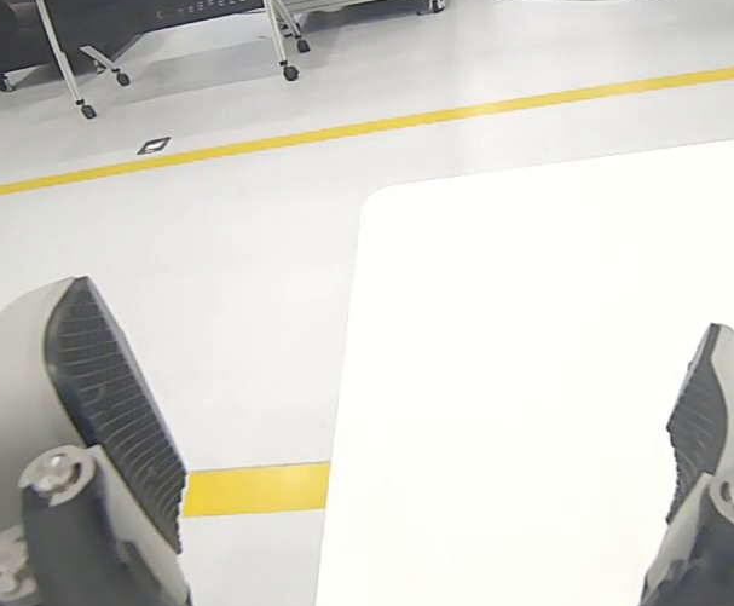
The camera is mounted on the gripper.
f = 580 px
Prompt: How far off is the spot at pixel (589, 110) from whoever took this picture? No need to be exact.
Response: 2.1 metres

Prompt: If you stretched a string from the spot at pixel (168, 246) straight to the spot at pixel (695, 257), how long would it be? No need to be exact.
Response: 1.9 metres

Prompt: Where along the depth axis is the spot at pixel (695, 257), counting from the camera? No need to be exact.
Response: 0.4 metres

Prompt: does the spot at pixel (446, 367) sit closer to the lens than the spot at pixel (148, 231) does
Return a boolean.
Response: true

